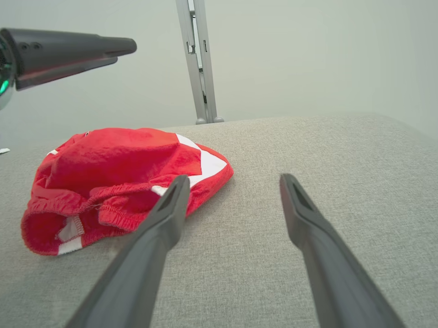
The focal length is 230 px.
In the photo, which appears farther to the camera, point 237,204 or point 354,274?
point 237,204

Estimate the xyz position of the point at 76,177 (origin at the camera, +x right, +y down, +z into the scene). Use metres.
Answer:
(-0.144, 0.013, 0.230)

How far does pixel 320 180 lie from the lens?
286mm

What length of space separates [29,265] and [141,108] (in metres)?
0.696

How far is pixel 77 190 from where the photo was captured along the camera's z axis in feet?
0.768

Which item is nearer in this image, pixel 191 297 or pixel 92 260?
pixel 191 297

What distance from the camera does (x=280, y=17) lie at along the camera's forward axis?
0.680m

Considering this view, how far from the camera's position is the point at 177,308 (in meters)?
0.185

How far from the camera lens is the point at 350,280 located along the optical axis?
0.059 metres

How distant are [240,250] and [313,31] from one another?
2.452ft

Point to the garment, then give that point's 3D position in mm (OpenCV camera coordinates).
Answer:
(117, 173), at (-107, 10, 240)

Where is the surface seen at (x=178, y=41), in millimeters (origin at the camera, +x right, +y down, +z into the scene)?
(-129, -396, 724)

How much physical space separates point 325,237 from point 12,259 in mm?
310

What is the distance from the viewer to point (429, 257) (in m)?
0.193

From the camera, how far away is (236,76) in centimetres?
78.2

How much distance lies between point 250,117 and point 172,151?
2.105ft

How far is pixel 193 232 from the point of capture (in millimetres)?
238

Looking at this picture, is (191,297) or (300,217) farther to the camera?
(191,297)
